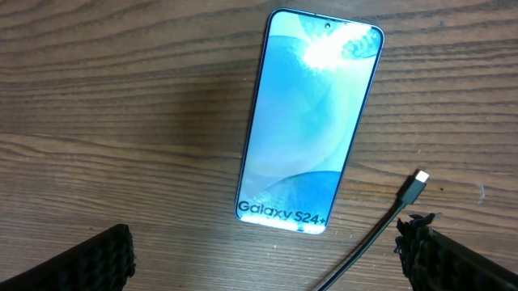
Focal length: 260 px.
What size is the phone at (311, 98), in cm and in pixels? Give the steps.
Real size ≈ 15.8 cm
Edges: (286, 228), (328, 16)
Size in the image = sqrt((328 - 286)^2 + (228 - 16)^2) = 216 px
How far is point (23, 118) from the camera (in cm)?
20.1
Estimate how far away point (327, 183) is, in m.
0.199
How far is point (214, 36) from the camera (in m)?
0.178
